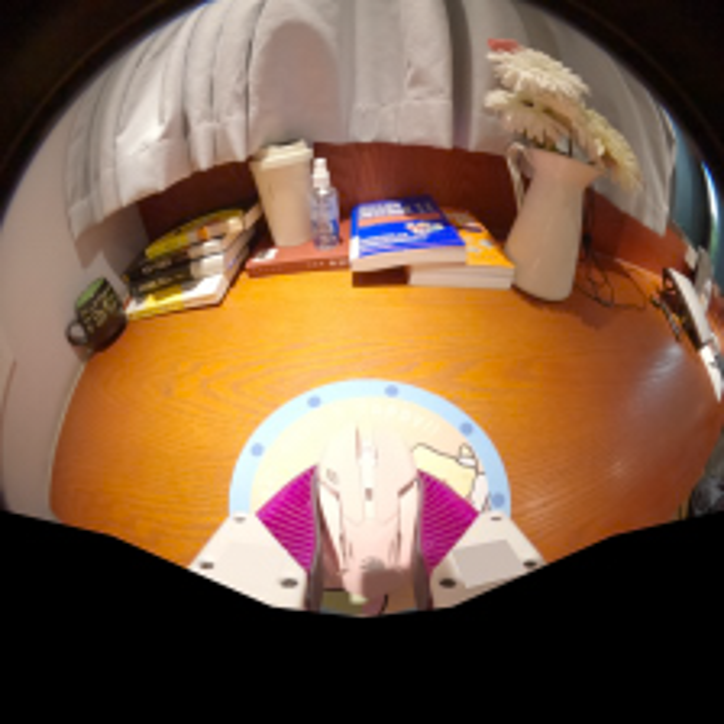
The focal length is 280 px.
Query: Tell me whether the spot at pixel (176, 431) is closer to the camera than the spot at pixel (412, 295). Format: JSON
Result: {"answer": true}
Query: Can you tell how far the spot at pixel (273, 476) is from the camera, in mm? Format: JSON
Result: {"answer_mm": 203}
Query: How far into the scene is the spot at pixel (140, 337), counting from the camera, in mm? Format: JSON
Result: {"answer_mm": 329}
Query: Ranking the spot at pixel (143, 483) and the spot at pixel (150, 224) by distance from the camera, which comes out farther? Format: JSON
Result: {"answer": "spot at pixel (150, 224)"}
